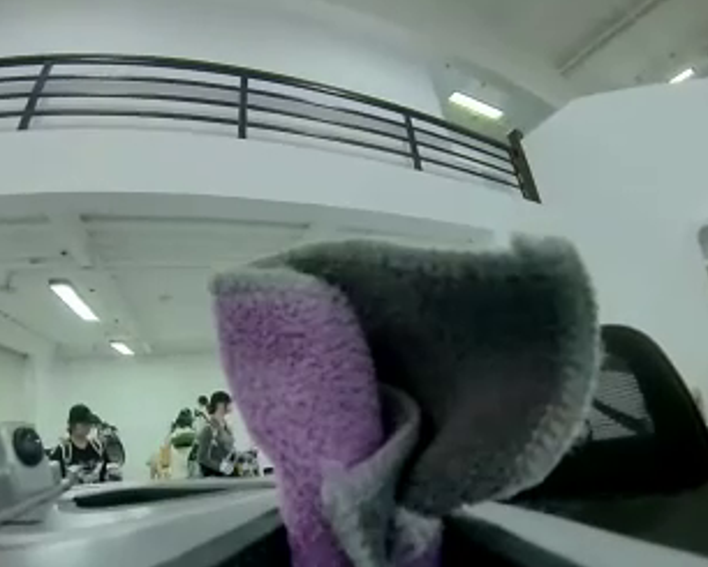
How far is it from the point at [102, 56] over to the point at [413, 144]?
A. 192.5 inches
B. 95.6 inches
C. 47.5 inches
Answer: B.
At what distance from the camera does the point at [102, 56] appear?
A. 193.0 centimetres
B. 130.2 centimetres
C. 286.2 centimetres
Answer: A.
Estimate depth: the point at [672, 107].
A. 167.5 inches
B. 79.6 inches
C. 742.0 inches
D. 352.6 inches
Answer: B.
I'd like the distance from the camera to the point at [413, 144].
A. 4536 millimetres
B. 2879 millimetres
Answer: B.
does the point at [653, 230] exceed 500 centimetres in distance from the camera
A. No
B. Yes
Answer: A.
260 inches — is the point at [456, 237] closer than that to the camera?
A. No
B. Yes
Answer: B.
